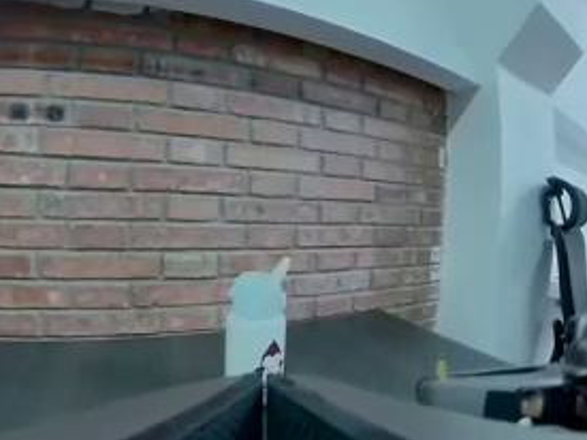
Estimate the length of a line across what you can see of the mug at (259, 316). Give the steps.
Actual size ≈ 7.7 cm
Opposite edges: (227, 315), (284, 318)
Apparent size = √((284 - 227)² + (318 - 315)²) = 57 px
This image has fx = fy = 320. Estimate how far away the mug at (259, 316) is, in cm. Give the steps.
Distance = focal length × actual size / apparent size = 320 × 7.7 / 57 = 43.2 cm
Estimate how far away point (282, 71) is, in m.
0.71
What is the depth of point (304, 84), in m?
0.73
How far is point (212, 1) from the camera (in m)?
0.54
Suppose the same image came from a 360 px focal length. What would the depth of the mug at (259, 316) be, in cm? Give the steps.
Distance = focal length × actual size / apparent size = 360 × 7.7 / 57 = 48.6 cm
